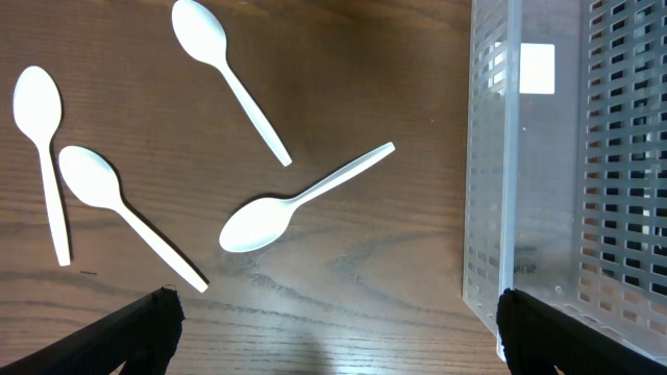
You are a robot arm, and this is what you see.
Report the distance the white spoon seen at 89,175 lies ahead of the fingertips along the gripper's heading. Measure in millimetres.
188
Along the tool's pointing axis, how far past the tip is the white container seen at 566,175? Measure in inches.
8.3
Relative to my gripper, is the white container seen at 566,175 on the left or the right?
right
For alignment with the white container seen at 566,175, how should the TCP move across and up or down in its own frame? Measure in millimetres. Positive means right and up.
(211, -53)
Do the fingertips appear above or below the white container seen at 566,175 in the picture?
Below
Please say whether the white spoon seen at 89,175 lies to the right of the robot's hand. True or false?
False
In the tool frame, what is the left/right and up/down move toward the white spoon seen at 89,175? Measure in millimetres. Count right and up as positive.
(-210, -43)
